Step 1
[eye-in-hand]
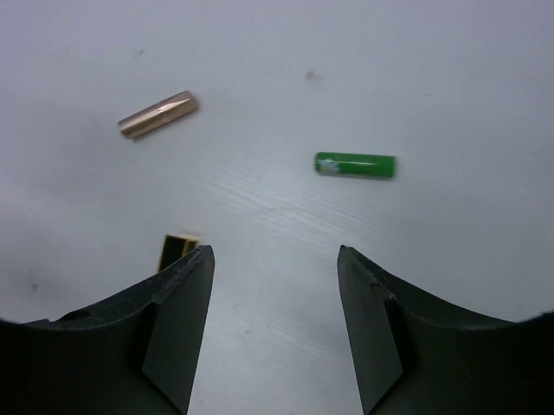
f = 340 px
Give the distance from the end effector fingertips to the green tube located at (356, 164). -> Looks like 16.1 centimetres.
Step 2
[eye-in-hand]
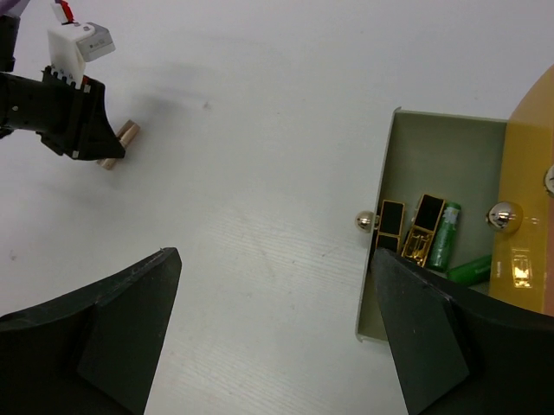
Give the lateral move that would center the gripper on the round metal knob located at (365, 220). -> It comes to 8.8 centimetres to the right.
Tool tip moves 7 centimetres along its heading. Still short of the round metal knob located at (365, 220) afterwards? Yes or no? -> Yes
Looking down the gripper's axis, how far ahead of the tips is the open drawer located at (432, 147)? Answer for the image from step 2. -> Close to 18.7 centimetres.
